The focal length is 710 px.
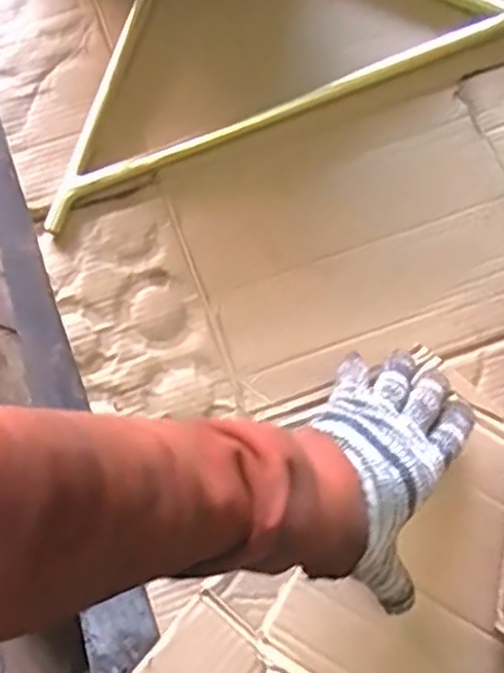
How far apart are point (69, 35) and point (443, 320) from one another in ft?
1.36

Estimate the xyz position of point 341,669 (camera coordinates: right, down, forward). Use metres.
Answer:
(0.064, 0.240, 0.518)

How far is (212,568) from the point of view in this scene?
1.275ft

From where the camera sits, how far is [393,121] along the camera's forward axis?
615 mm

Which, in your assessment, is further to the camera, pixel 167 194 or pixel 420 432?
pixel 167 194

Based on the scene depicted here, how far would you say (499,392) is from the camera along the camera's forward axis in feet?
1.92

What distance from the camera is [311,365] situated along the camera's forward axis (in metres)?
0.58

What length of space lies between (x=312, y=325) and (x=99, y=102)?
0.27 meters

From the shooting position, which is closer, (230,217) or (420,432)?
(420,432)

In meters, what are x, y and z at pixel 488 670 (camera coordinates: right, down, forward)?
(0.169, 0.239, 0.520)

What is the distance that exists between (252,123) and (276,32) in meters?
0.09

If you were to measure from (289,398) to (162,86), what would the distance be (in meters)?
0.29

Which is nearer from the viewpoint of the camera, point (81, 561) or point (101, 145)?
point (81, 561)

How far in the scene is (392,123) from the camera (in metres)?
0.61

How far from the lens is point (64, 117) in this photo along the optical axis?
61.1 centimetres

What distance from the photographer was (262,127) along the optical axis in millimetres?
602

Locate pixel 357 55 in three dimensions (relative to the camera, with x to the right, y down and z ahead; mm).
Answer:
(93, -247, 624)

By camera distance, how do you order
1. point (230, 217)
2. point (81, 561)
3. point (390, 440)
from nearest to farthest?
1. point (81, 561)
2. point (390, 440)
3. point (230, 217)

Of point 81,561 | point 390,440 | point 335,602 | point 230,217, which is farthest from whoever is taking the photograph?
point 230,217

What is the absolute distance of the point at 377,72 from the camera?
2.037 feet

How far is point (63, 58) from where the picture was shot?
623 mm

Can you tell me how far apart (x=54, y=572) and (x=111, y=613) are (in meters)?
0.29

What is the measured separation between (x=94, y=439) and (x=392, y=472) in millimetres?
238
